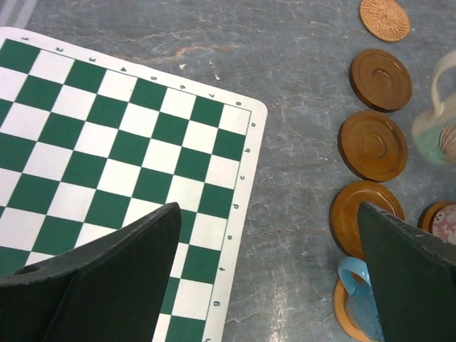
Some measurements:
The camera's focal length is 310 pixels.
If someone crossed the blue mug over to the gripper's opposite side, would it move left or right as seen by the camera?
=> left
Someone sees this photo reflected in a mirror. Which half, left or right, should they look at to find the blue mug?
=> left
